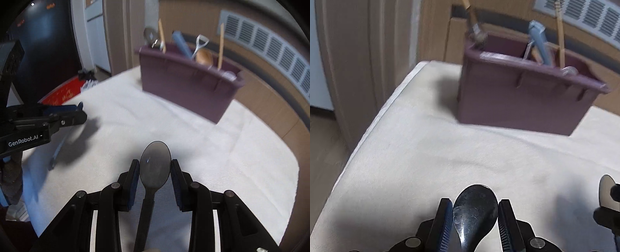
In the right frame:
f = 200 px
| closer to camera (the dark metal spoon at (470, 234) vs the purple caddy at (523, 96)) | dark metal spoon |
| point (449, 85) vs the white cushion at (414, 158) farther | point (449, 85) |
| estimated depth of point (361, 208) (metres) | 0.156 |
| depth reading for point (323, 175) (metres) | 0.695 |
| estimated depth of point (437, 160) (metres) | 0.215 |
